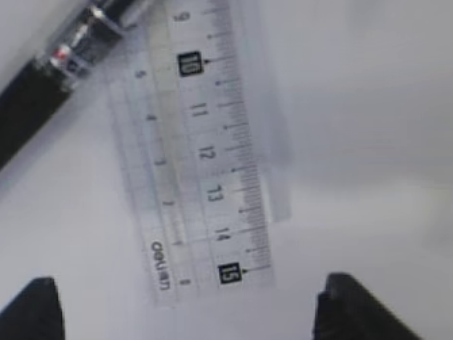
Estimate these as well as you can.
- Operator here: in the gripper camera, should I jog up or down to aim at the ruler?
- up
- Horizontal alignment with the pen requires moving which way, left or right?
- left
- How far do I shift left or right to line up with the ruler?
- left: 0.2 centimetres
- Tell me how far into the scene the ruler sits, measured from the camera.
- 14.9 centimetres
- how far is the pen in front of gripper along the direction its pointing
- 3.8 centimetres
